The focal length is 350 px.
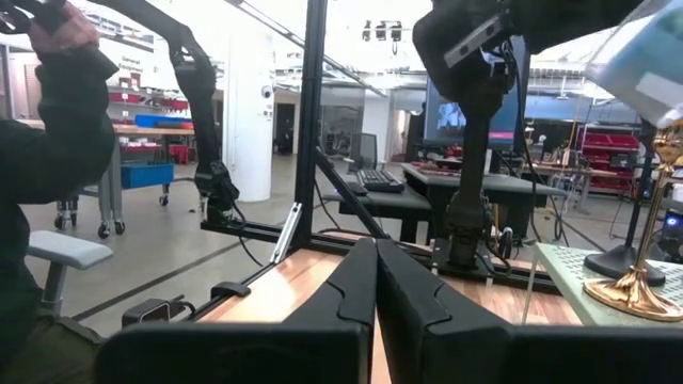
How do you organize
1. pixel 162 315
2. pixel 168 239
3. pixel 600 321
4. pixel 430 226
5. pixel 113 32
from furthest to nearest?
pixel 113 32 → pixel 168 239 → pixel 430 226 → pixel 162 315 → pixel 600 321

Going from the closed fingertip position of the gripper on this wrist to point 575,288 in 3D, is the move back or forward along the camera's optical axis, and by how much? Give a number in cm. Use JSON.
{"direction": "forward", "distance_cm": 20.6}

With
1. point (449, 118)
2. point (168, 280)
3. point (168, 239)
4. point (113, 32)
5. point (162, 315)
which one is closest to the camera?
point (162, 315)

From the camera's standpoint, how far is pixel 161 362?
1.34 inches

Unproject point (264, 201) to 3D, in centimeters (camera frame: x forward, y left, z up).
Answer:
(389.1, 87.2, -8.5)

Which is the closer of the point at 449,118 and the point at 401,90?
the point at 449,118

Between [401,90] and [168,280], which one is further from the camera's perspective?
[401,90]

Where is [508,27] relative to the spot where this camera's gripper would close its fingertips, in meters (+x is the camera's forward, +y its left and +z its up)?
(0.125, -0.104, 0.133)

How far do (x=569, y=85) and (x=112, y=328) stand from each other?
541.0cm

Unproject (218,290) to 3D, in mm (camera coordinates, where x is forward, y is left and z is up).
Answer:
(567, 203, -161)

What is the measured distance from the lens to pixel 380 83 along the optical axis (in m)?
4.580

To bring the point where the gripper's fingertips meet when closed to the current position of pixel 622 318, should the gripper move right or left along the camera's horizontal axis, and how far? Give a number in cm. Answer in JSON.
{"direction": "right", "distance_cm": 20.8}

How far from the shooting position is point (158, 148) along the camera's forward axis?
3432 millimetres

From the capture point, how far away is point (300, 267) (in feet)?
2.286

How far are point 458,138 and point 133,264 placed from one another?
228.3cm

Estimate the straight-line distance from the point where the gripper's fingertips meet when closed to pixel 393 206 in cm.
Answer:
98.8

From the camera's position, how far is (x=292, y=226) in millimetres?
767

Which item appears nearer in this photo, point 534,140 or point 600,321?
point 600,321

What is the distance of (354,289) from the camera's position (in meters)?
0.069

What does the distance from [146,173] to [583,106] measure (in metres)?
5.363

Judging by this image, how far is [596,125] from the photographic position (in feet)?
15.265

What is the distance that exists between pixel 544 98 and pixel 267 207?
3896mm

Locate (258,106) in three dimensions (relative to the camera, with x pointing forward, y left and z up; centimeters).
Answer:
(362.9, 87.1, 92.2)

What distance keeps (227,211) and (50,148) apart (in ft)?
1.374

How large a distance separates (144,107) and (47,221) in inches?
88.15

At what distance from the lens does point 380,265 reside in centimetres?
8.4

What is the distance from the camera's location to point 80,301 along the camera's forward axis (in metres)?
1.867
